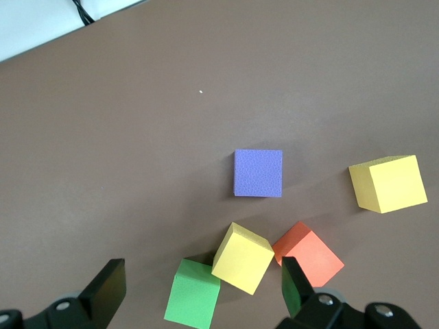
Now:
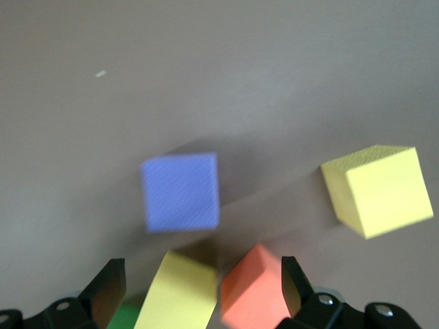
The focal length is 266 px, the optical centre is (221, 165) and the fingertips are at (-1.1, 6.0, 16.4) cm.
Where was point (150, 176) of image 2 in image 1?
[239, 159]
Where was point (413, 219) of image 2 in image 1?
[414, 204]
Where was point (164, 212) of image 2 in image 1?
[247, 183]
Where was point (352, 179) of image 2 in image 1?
[372, 173]
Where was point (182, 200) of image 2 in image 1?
[259, 177]
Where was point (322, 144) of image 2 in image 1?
[350, 152]
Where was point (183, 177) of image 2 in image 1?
[261, 162]
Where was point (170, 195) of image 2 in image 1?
[251, 172]
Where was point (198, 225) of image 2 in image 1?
[267, 196]
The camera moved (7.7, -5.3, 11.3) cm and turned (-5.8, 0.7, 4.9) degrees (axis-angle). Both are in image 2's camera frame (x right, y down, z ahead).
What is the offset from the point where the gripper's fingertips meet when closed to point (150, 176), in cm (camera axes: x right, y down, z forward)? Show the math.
Match in image 1: (239, 159)
Lens distortion: small
Corrected for the turn = (239, 159) rotated by (5.8, -0.7, -4.9) degrees = (234, 131)
Disparity in x = 234 − 150 = 84 px
Pixels from centre = 234 − 221 = 13 px
Depth = (focal length × move right − pixels from centre × move ahead) ÷ disparity = (266 × 7.7 − 13 × 11.3) ÷ 84 = (2048.2 − 146.9) ÷ 84 = 1901.3 ÷ 84 = 22.6 cm
Right of the camera = (x − centre x) × depth ÷ focal length = (150 − 221) × 22.6 ÷ 266 = -6.0 cm
Down from the camera = (y − centre y) × depth ÷ focal length = (176 − 165) × 22.6 ÷ 266 = 0.9 cm
Offset = (right, down, depth) − fingertips = (-6.0, 0.9, 22.6) − (-1.1, 6.0, 16.4) = (-4.9, -5.1, 6.2) cm
Would closing now pinch that exact spot? no
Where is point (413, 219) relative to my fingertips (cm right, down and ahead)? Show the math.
Match in image 1: (414, 204)
Lens distortion: small
Corrected for the turn = (414, 204) rotated by (5.8, -0.7, -4.9) degrees = (409, 160)
Disparity in y = 160 − 219 = -59 px
Pixels from centre = 160 − 165 = -5 px
Depth = (focal length × move down − pixels from centre × move ahead) ÷ disparity = (266 × (-5.3) − (-5) × 11.3) ÷ (-59) = (-1409.8 − (-56.5)) ÷ (-59) = -1353.3 ÷ (-59) = 22.9 cm
Right of the camera ≈ 16.8 cm
Down from the camera ≈ 4.7 cm
Offset = (right, down, depth) − fingertips = (16.8, 4.7, 22.9) − (-1.1, 6.0, 16.4) = (17.9, -1.3, 6.5) cm
Would closing now pinch that exact spot? no
